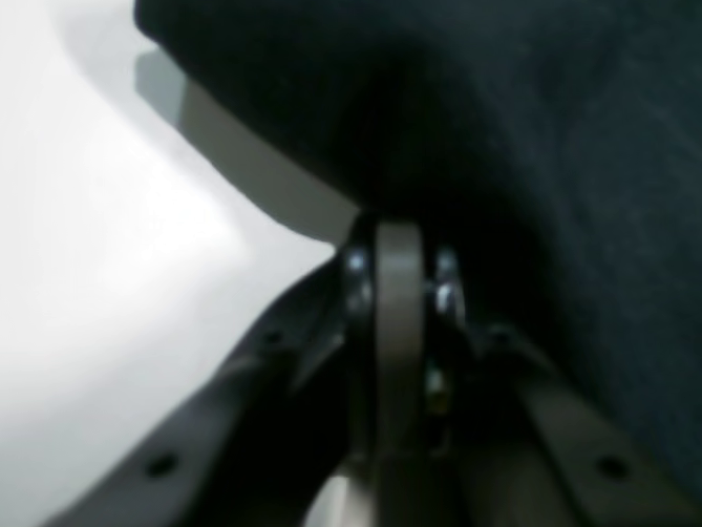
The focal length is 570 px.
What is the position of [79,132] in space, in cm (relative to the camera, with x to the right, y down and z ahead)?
(-5.5, -2.6, 11.9)

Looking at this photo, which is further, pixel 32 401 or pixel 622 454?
pixel 32 401

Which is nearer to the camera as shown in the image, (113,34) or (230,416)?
(230,416)

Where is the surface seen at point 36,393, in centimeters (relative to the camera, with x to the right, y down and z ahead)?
(-5.8, 2.4, 10.9)

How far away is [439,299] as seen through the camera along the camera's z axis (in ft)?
0.311

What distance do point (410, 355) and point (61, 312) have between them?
6.8cm

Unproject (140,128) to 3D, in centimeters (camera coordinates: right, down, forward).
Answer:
(-4.4, -2.8, 12.2)

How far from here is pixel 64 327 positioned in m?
0.112

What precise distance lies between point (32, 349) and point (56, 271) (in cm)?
1.5

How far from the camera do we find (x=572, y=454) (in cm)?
6.3

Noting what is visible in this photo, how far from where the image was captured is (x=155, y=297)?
0.381 feet

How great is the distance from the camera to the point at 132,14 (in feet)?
0.385

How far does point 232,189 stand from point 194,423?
0.213ft

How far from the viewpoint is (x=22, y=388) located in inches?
4.30

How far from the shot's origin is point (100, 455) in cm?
10.9

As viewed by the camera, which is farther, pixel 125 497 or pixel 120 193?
pixel 120 193

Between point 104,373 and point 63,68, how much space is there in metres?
0.062

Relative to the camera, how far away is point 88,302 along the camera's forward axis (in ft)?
0.373

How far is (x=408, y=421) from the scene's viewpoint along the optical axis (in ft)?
0.324
